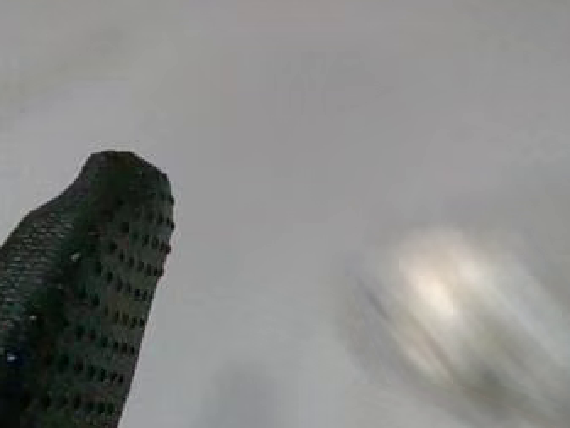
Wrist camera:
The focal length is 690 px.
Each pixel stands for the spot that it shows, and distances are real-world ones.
Report the point-to-point distance between pixel (x=229, y=395) and pixel (x=156, y=219).
Answer: 99 millimetres.
Report the point-to-point distance between pixel (x=235, y=354) and pixel (x=523, y=379).
Answer: 78 millimetres.
Report the point-to-point distance between pixel (x=371, y=364) and pixel (x=65, y=295).
Answer: 131 millimetres.
Need to know how much deeper pixel (x=235, y=354) is than pixel (x=65, y=295).
Answer: 126 millimetres.
Looking at this photo, would you say pixel (x=156, y=219) is nearer to the camera than pixel (x=371, y=364)? True or false?
Answer: True.
Estimate how far from the lens pixel (x=229, y=395) is.
Answer: 186 millimetres.
